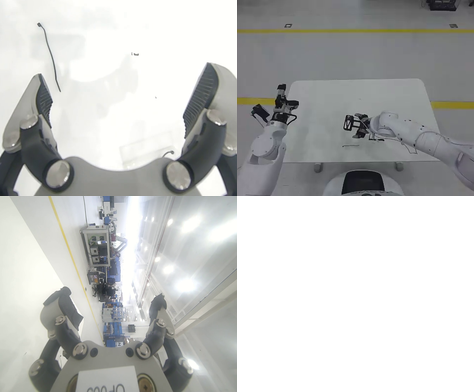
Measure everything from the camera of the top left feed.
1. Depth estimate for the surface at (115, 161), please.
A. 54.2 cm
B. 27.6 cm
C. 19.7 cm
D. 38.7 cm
B
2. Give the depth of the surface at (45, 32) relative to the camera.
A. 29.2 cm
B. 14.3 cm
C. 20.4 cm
C
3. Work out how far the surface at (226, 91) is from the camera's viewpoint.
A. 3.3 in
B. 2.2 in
A
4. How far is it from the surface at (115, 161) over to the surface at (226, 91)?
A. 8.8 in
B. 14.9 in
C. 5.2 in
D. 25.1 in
A
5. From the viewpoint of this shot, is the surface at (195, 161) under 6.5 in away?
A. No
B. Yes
B
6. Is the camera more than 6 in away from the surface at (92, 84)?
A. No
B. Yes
B
